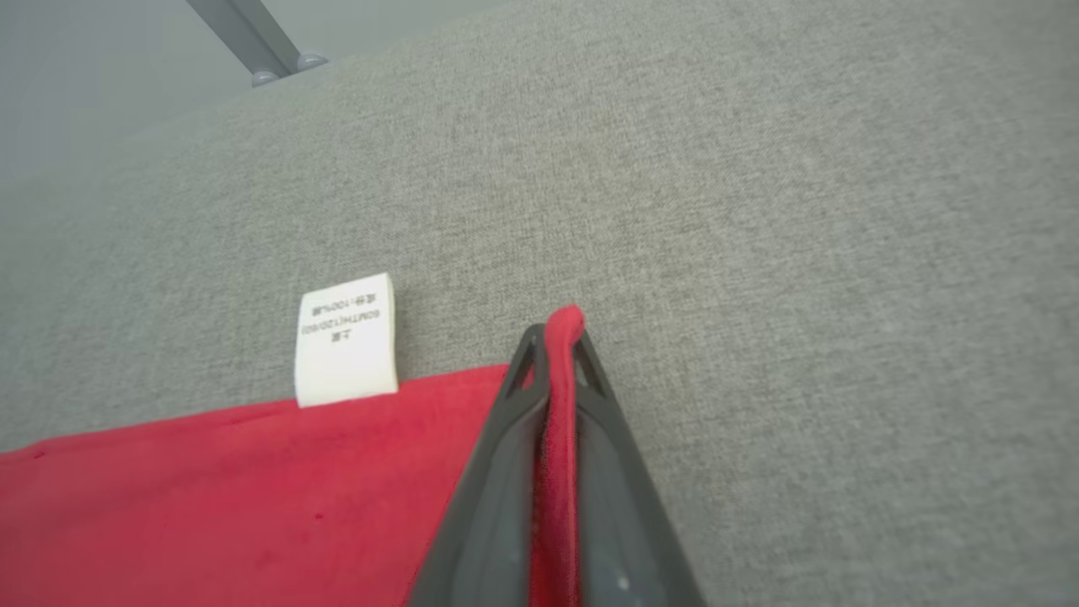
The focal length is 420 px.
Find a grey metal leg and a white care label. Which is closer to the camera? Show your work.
Grey metal leg: at (253, 42), depth: about 47.1 cm
White care label: at (346, 338), depth: about 10.8 cm
Depths: 10.8 < 47.1
Closer to the camera: white care label
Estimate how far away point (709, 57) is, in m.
0.150
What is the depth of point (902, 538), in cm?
7.8
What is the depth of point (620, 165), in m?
0.133
